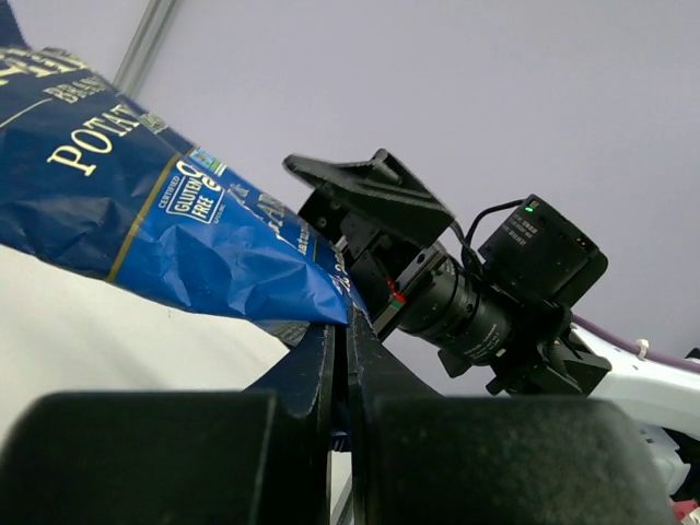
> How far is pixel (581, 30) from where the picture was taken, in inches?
22.4in
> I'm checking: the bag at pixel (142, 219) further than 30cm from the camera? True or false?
false
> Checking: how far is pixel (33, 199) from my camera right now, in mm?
102mm
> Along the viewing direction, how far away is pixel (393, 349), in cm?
72.4cm
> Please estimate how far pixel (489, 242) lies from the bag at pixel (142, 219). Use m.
0.227m
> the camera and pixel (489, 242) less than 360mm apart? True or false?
true
